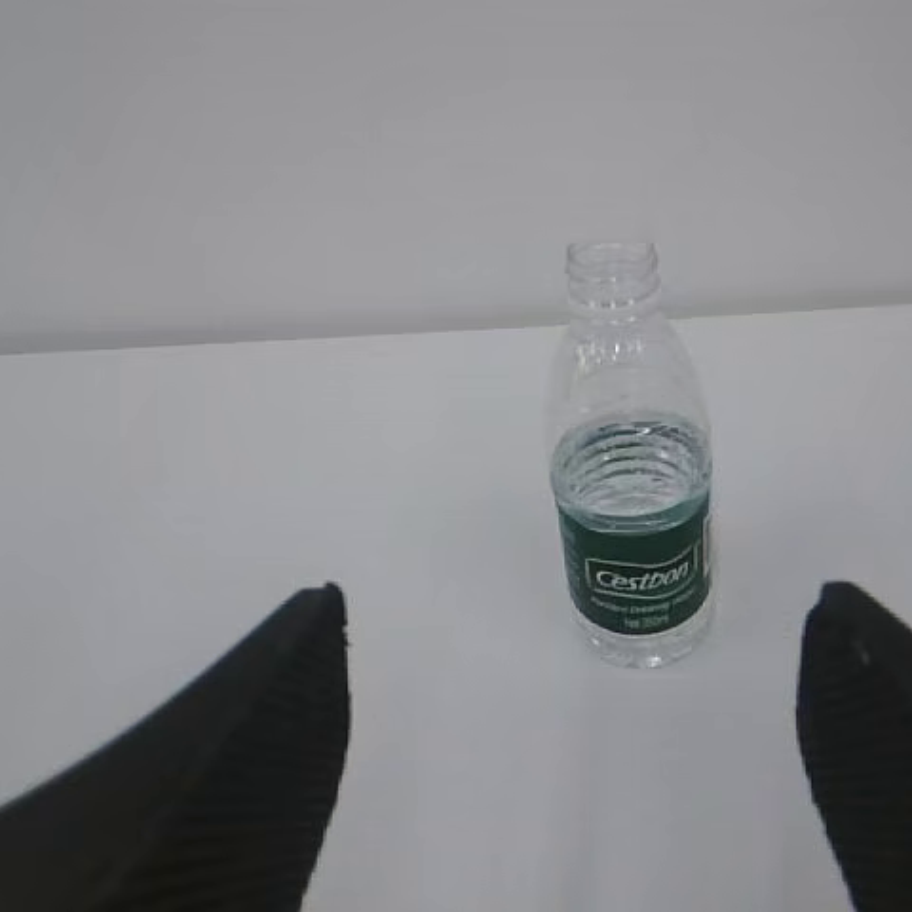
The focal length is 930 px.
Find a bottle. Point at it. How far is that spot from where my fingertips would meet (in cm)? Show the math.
Where the fingertips would meet: at (565, 617), depth ≈ 12.1 cm
Bottle: at (631, 485), depth ≈ 32.8 cm
Ahead = object depth − fingertip depth = 32.8 − 12.1 = 20.7 cm
Right of the fingertips ≈ 2.1 cm
Down from the fingertips ≈ -0.3 cm
Straight-line distance = √(ahead² + right² + down²) = √(20.7² + 2.1² + (-0.3)²) = 20.8 cm
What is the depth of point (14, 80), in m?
0.522
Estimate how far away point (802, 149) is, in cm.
53.0
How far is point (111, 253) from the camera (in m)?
0.594
